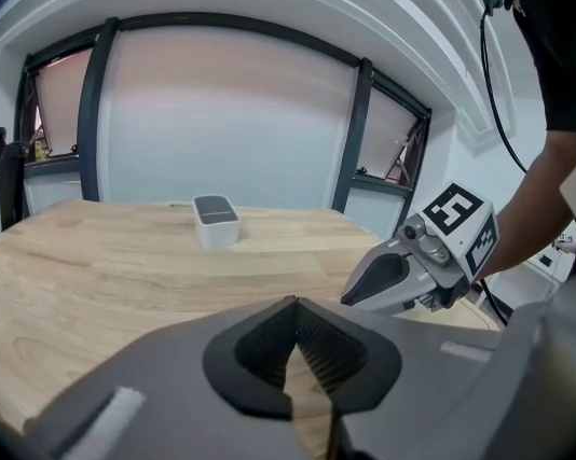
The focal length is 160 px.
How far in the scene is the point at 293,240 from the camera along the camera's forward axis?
0.456 meters

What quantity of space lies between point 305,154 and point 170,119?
89.4cm

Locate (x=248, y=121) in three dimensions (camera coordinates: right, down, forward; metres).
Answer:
(-0.246, -0.663, 0.860)

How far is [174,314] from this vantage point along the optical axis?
0.630ft

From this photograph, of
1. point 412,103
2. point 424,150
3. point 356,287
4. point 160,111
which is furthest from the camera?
point 424,150

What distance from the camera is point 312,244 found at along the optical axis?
1.487ft

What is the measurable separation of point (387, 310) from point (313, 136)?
3.743ft

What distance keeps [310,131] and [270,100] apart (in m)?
0.337

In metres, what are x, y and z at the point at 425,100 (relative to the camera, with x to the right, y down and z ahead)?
(1.346, -1.256, 1.003)

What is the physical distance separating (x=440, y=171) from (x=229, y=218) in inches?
73.73

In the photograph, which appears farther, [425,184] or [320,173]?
[425,184]

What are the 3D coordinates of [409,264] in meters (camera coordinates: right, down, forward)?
(0.139, 0.042, 0.159)

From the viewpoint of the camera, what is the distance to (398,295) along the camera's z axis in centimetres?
14.4

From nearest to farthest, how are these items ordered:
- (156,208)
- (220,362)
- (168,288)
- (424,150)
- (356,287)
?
(220,362)
(356,287)
(168,288)
(156,208)
(424,150)

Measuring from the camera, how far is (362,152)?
131.2 cm

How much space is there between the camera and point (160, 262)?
0.909ft

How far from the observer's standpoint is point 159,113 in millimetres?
674

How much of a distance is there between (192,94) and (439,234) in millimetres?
1201

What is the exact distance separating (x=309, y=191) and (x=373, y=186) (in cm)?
61.5

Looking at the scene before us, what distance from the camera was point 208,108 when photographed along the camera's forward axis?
29.78 inches

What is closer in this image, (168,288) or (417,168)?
(168,288)

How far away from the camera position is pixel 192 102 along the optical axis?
712 millimetres
